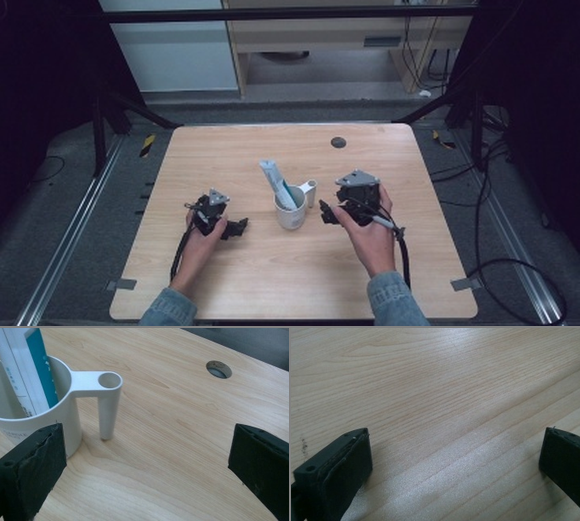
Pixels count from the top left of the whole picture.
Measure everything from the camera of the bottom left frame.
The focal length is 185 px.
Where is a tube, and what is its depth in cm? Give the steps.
Pixel: (21, 364)
Endpoints: (4, 368), (46, 354)
Apparent size = sqrt((46 - 4)^2 + (368 - 354)^2) = 44 px
Physical size: about 3.5 cm
Distance from the camera = focal length * physical size / apparent size = 185 * 3.5 / 44 = 14.7 cm
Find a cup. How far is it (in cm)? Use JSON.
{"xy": [67, 424], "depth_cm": 16.4}
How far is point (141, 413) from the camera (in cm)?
26.4
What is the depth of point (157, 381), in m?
0.31
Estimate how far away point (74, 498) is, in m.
0.19
